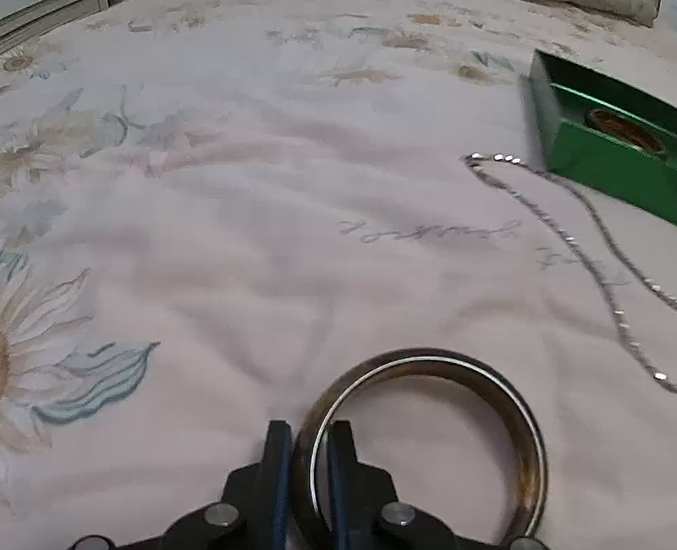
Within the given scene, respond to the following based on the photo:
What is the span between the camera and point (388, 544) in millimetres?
66

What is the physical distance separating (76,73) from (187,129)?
11.70 inches

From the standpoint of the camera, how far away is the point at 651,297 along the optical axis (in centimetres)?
15.9

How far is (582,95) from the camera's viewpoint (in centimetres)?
35.1

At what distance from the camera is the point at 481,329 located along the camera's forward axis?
0.145 meters

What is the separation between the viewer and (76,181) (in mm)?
220

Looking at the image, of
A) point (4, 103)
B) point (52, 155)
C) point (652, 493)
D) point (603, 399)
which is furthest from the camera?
point (4, 103)

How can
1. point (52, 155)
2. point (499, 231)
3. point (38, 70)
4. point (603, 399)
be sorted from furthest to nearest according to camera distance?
1. point (38, 70)
2. point (52, 155)
3. point (499, 231)
4. point (603, 399)

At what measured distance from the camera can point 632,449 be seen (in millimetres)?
110

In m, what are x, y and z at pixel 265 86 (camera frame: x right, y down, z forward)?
(-0.054, -0.150, 0.306)

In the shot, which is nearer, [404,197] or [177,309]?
[177,309]

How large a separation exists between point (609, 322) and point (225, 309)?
154mm

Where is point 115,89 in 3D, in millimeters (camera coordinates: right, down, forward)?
(-205, -182, 333)

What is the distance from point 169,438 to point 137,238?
10.2cm

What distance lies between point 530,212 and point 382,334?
109mm

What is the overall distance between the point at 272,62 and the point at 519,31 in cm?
45.7

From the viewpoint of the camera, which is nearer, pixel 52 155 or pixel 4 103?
pixel 52 155

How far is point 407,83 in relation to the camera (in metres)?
0.314

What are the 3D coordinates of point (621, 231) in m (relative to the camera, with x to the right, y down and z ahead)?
(0.153, -0.028, 0.191)

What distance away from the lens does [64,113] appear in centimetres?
30.6

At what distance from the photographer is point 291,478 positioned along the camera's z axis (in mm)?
101

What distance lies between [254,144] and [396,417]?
0.179 meters

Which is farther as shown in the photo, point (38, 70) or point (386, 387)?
point (38, 70)
